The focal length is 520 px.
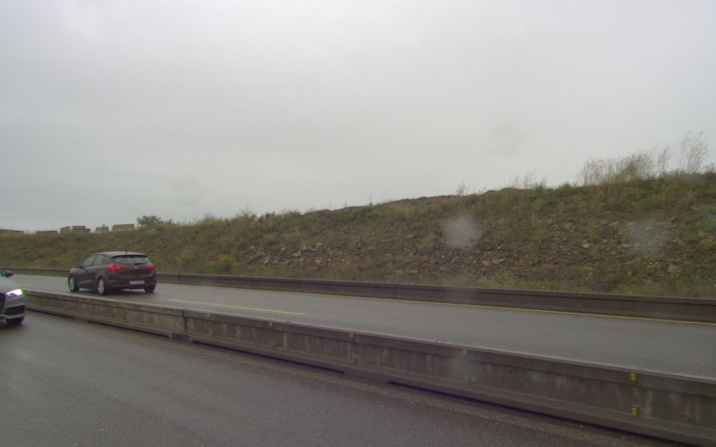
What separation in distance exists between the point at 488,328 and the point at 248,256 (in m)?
25.5

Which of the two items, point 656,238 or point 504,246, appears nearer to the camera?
point 656,238

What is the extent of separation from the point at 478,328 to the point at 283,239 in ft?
80.1

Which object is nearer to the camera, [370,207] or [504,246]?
[504,246]

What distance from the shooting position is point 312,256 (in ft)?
95.0

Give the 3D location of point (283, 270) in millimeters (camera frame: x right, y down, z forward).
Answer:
(-4043, 2496, 28077)

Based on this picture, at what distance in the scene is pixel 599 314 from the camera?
36.9 feet

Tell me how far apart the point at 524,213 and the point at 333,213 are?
13285mm

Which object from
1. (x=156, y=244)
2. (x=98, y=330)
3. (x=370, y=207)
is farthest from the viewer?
(x=156, y=244)

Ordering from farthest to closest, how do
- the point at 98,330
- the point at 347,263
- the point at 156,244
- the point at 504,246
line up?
the point at 156,244, the point at 347,263, the point at 504,246, the point at 98,330

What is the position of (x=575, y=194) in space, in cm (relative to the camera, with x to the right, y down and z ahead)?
(1014, -129, 2423)

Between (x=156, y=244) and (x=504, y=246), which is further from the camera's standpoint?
(x=156, y=244)

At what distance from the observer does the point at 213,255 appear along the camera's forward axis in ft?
116

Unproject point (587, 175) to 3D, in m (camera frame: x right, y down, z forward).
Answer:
(10.76, -2.20, 24.41)

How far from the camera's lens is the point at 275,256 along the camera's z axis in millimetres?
31060

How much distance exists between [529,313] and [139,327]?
8161 mm

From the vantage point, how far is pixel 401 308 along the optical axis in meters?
12.9

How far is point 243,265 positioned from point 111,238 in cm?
2609

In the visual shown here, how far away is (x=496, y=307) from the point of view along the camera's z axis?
12.8m

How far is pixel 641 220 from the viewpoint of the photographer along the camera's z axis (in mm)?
19842

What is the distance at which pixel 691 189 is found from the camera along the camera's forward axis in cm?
2060

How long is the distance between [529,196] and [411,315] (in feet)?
53.2

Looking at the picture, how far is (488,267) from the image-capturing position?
20.9m
